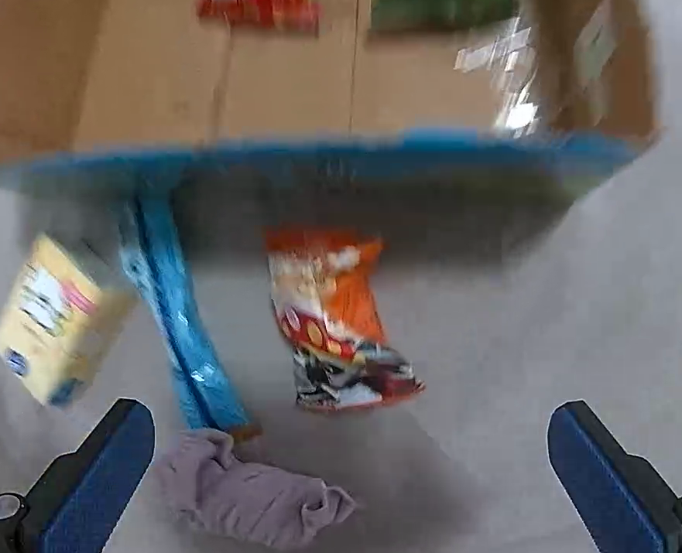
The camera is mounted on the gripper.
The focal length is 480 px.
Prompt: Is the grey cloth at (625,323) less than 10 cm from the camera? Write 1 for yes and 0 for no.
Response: 0

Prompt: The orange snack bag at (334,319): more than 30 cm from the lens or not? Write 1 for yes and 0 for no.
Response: 0

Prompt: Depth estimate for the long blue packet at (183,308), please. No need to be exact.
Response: The long blue packet at (183,308) sits about 23 cm away.

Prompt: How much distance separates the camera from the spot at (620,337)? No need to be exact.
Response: The depth is 20 cm.

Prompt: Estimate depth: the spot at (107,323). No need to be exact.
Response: I'd say 24 cm.

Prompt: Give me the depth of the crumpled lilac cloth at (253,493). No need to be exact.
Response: I'd say 22 cm.

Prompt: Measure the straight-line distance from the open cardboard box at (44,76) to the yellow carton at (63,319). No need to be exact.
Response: I get 15 cm.

